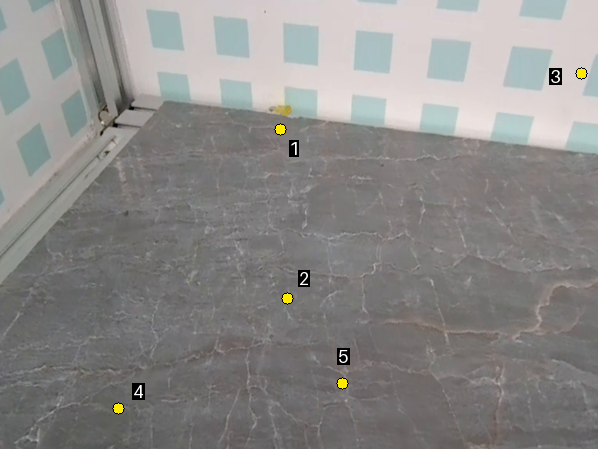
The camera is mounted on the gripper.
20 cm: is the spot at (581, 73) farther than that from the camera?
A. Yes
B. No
A. Yes
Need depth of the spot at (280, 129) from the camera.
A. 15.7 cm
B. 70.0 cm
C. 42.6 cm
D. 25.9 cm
C. 42.6 cm
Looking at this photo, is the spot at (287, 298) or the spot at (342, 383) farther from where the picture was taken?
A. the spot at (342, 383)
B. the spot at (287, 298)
B. the spot at (287, 298)
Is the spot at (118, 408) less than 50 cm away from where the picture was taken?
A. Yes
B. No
A. Yes
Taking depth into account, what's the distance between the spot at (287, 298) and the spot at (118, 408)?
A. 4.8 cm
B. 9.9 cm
B. 9.9 cm
